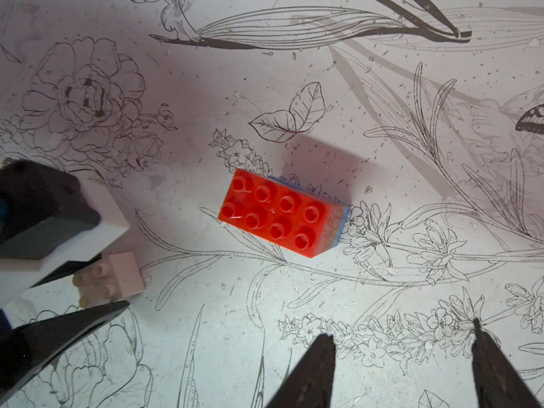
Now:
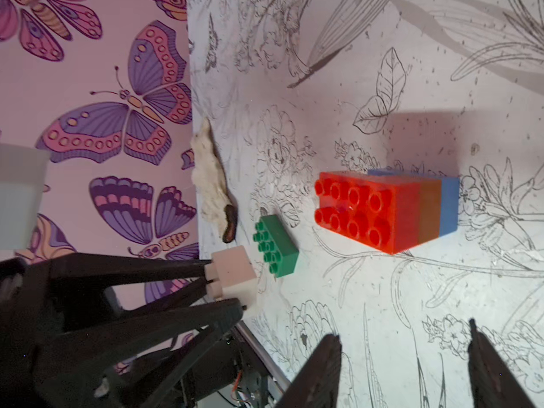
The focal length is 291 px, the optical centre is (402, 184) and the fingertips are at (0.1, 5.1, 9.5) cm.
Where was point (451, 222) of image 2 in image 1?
[337, 239]
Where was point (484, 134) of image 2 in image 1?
[377, 182]
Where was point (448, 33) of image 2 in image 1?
[370, 101]
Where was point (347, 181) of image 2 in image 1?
[275, 187]
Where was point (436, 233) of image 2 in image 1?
[330, 246]
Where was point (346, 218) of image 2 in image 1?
[265, 219]
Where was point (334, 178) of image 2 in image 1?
[259, 180]
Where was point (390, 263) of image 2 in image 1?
[255, 265]
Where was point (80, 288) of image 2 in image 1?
out of view
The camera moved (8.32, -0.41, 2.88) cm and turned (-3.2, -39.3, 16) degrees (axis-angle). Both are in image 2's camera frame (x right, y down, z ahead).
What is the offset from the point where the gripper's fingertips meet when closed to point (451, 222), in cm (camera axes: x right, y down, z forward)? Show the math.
In image 1: (337, 239)
Lens distortion: small
Without the rotation = (337, 239) rotated by (3.2, 39.3, -16) degrees = (564, 214)
Parallax in x = 564 - 451 = 113 px
Pixels from centre = 564 - 402 = 162 px
Depth = (focal length * move right - pixels from centre * move ahead) / parallax = (291 * 8.32 - 162 * 2.88) / 113 = (2421.12 - 466.56) / 113 = 1954.56 / 113 = 17.3 cm
Right of the camera ~ 2.9 cm
Down from the camera ~ 2.1 cm
From the fingertips = (right, down, depth) - fingertips = (2.9, 2.1, 17.3) - (0.1, 5.1, 9.5) = (2.8, -3.0, 7.8) cm
Would the fingertips close on that exact spot? no
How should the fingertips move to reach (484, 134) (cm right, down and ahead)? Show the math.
In image 1: (377, 182)
Lens distortion: small
Without the rotation = (377, 182) rotated by (3.2, 39.3, -16) degrees = (596, 139)
Parallax in x = 596 - 484 = 112 px
Pixels from centre = 596 - 402 = 194 px
Depth = (focal length * move right - pixels from centre * move ahead) / parallax = (291 * 8.32 - 194 * 2.88) / 112 = (2421.12 - 558.72) / 112 = 1862.4 / 112 = 16.6 cm
Right of the camera ~ 4.7 cm
Down from the camera ~ -2.7 cm
From the fingertips = (right, down, depth) - fingertips = (4.7, -2.7, 16.6) - (0.1, 5.1, 9.5) = (4.6, -7.8, 7.1) cm
Would the fingertips close on that exact spot? no
